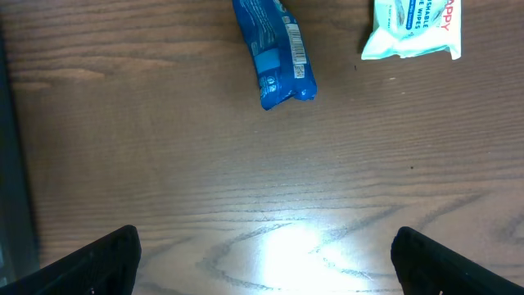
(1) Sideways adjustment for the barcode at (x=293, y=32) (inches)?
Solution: 1.0 inches right to line up with the barcode at (x=293, y=32).
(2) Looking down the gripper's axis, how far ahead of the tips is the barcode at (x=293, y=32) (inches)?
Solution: I'd say 7.2 inches.
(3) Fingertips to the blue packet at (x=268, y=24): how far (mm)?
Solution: 198 millimetres from the fingertips.
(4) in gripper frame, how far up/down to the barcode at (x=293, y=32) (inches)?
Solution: The TCP, moving up or down in gripper coordinates to center on the barcode at (x=293, y=32), needs to go 2.4 inches up.
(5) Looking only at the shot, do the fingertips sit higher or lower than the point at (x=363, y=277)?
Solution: The fingertips are higher in the shot.
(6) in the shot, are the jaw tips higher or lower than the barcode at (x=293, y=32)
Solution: The jaw tips are lower in the shot.
